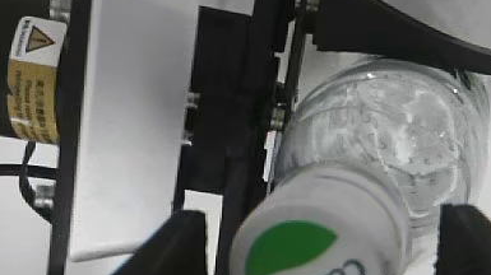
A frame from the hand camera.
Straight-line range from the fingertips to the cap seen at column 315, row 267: 0.005 m.
